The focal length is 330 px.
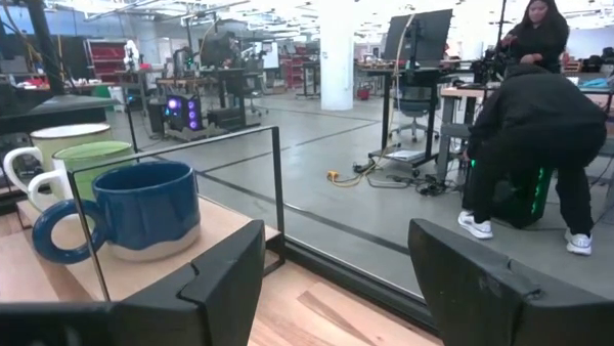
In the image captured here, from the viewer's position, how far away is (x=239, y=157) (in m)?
4.005

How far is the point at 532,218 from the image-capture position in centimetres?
235.7

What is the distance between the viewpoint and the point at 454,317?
80 millimetres

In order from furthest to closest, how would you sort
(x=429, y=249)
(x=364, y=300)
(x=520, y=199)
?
(x=520, y=199) → (x=364, y=300) → (x=429, y=249)

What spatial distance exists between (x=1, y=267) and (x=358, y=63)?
5636 mm

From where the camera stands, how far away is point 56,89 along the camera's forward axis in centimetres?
128.0

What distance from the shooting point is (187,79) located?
4.648 m

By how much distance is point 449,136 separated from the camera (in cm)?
271.9

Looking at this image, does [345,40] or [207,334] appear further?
[345,40]

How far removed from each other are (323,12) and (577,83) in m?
3.774

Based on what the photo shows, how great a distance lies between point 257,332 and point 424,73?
9.881ft

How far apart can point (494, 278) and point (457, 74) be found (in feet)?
10.778

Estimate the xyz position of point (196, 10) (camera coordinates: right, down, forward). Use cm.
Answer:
(-160.4, -236.3, 479.6)

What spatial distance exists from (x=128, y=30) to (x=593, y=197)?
5496 millimetres

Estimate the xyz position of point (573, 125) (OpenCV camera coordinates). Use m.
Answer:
(1.404, -0.251, 1.741)

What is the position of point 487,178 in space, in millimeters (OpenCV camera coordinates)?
(1169, 36, 2147)

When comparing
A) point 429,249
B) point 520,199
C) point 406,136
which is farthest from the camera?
point 406,136

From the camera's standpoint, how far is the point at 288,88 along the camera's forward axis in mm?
5715

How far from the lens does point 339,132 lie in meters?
4.787

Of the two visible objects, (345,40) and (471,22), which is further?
(345,40)

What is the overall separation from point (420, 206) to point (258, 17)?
400.3cm

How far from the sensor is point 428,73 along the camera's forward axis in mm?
2941

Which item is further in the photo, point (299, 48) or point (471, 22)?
point (299, 48)
